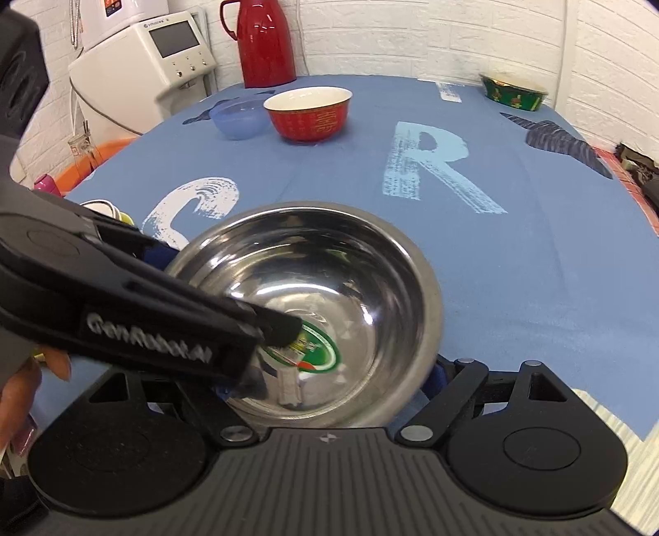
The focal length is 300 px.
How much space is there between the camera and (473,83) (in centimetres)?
59.9

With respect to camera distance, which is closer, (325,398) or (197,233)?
(325,398)

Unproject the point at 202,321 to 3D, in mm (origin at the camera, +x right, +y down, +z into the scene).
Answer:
(-32, 13, 73)

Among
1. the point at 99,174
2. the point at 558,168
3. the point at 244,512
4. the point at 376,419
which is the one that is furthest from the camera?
the point at 99,174

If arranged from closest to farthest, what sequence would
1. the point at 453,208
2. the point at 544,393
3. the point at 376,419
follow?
1. the point at 544,393
2. the point at 376,419
3. the point at 453,208

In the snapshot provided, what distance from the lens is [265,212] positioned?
0.169 metres

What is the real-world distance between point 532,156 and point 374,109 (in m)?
0.253

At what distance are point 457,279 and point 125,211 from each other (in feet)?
1.143

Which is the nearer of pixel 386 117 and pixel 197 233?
pixel 197 233

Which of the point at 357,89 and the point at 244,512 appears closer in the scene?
the point at 244,512

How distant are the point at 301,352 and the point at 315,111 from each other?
0.262 metres

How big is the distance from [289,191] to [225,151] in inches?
6.11

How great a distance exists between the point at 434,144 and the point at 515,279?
0.218 metres

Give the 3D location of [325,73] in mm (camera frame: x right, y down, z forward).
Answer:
(-11, -515, 698)

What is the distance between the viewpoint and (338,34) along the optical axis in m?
0.610

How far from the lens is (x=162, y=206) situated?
291 millimetres

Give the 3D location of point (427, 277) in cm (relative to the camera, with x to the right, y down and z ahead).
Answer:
(4.2, 0.4, 12.7)

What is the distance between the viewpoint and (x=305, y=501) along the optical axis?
38 millimetres

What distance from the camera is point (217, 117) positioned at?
0.362 meters

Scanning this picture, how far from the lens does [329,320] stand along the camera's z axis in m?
0.159

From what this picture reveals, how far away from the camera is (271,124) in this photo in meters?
0.423

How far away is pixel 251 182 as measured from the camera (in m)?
0.303

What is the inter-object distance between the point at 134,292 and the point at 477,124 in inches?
19.04
